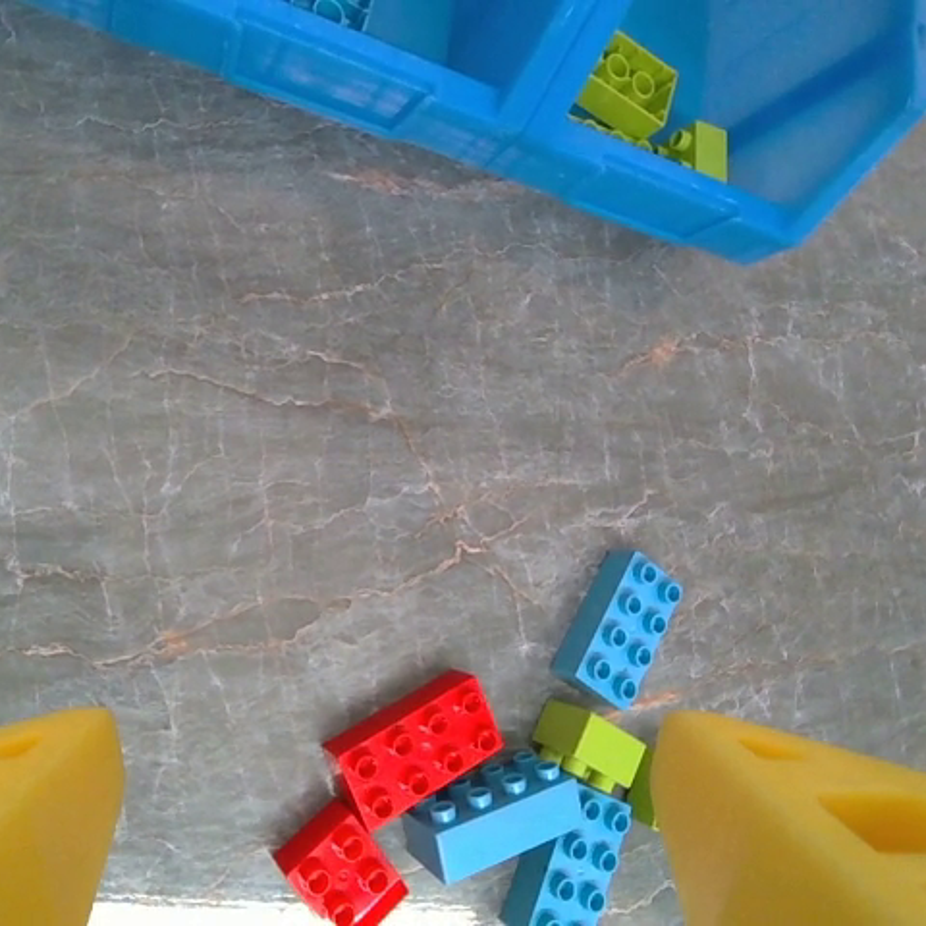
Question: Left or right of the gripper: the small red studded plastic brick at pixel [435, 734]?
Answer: Right.

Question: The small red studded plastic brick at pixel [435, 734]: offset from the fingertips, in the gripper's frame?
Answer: 0.7 inches right, 5.7 inches down, 5.7 inches forward.

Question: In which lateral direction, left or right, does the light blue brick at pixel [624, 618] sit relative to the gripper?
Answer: Right.

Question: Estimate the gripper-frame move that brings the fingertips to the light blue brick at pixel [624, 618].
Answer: 4.1 inches right, 5.2 inches down, 7.9 inches forward.

